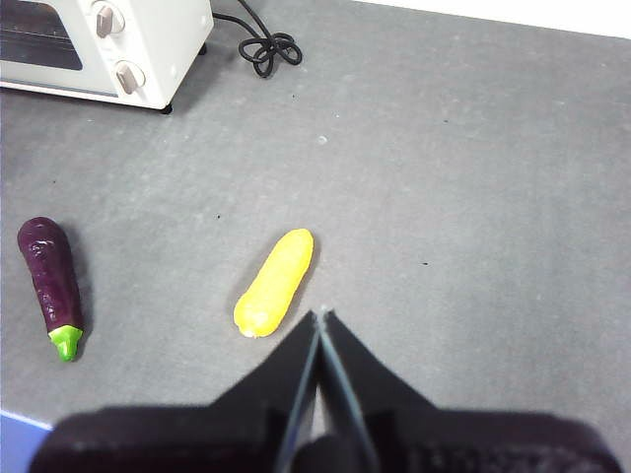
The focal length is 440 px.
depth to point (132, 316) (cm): 45.6
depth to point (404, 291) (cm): 48.1
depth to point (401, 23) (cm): 76.6
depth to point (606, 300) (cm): 48.1
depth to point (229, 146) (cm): 59.5
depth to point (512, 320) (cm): 46.5
